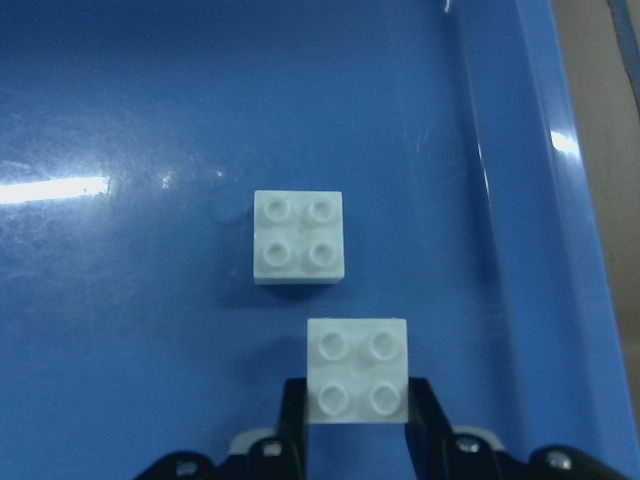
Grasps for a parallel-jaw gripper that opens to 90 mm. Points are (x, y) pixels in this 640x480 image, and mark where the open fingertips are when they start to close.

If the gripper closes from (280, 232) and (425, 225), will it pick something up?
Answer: No

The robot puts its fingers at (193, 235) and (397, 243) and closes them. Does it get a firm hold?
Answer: Yes

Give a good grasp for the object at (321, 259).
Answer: [[227, 241], [365, 243]]

